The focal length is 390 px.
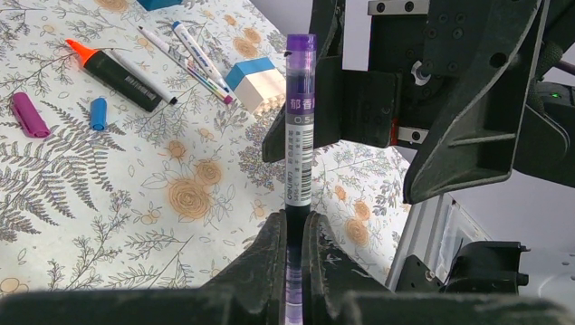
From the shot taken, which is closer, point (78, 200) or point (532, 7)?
point (532, 7)

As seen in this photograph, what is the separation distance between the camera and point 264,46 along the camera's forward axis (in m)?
0.604

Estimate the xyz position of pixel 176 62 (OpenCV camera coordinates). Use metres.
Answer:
(-0.131, -0.118, 0.471)

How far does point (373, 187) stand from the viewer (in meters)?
0.565

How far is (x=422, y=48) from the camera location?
9.54 inches

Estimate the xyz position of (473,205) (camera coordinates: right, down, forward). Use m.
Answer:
(0.334, 0.077, 0.680)

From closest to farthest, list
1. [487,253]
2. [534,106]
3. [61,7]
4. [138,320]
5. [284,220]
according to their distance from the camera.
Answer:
[138,320] → [284,220] → [534,106] → [487,253] → [61,7]

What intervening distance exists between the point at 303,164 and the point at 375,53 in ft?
0.516

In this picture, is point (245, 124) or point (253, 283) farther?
point (245, 124)

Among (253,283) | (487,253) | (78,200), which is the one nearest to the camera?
(253,283)

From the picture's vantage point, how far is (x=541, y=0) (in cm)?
17.5

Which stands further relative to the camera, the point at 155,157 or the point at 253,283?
the point at 155,157

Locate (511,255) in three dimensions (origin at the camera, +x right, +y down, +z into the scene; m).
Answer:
(0.214, 0.089, 0.357)

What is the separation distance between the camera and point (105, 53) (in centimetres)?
39.6

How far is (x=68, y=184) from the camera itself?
319 millimetres

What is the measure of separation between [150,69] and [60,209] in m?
0.196

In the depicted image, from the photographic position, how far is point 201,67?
492 millimetres

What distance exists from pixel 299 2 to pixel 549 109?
0.474 metres

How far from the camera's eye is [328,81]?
0.833 ft

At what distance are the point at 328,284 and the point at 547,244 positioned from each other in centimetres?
74.0

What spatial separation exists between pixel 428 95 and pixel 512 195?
1.658 feet

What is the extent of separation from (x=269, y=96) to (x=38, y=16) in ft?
0.813

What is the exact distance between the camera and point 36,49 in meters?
0.373
